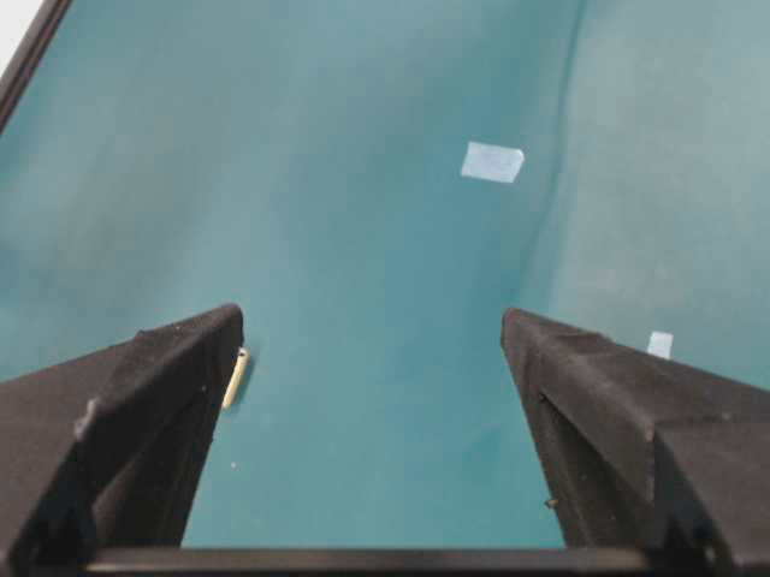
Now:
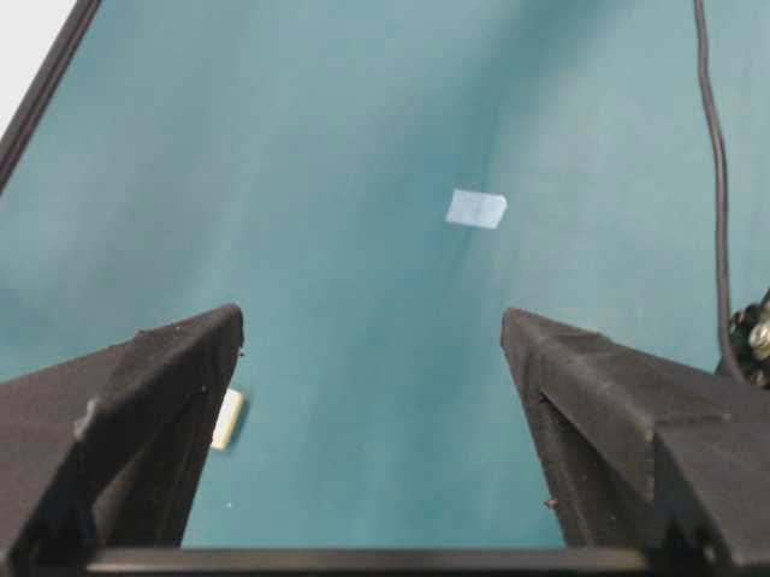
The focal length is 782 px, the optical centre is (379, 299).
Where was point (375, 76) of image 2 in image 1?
[389, 22]
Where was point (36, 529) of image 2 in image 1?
on the gripper
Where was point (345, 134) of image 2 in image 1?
[357, 82]
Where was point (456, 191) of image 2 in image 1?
[471, 144]
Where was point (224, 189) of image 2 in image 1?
[229, 139]
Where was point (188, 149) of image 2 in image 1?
[191, 97]
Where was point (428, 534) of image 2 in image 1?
[439, 500]
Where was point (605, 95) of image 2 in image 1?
[633, 44]
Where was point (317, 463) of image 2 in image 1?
[323, 425]
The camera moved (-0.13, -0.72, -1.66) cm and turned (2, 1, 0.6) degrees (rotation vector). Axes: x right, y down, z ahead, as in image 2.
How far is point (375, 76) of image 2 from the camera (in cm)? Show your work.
In image 1: (389, 22)
Lens distortion: small
With the camera's turn undone = (389, 22) rotated by (-2, -1, -0.6) degrees = (373, 52)
Shift in y = 52 - 76 = -24 px
Pixels from centre = 52 - 299 = -247 px
Depth = (focal length × move down - pixels from centre × move ahead) / shift = (782 × (-0.72) - (-247) × (-1.66)) / (-24) = (-563.04 - 410.02) / (-24) = -973.06 / (-24) = 40.5 cm
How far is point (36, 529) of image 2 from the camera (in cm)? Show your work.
In image 1: it moves with the camera, so can't triangulate
Estimated depth ≈ 8.0 cm
